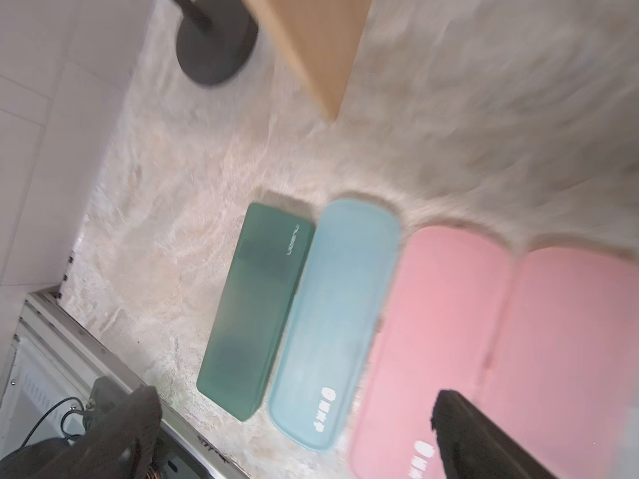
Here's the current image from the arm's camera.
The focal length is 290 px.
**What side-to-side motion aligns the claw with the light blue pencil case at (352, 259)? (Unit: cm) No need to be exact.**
I'd say 5 centimetres to the right.

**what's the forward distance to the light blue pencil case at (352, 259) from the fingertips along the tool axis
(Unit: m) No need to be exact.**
0.18 metres from the fingertips.

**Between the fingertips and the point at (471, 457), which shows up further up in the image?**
The fingertips are further up in the image.

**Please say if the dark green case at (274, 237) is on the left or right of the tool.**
left

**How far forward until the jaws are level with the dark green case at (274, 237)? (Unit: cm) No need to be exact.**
Roughly 22 centimetres ahead of the tips.

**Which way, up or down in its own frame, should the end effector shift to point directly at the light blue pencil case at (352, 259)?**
Go down.

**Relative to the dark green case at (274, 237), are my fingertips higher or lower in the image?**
In the image, the fingertips appear lower than the dark green case at (274, 237).

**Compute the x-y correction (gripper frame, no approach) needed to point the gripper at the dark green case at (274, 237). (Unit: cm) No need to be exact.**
Move 2 centimetres to the left and 5 centimetres down.

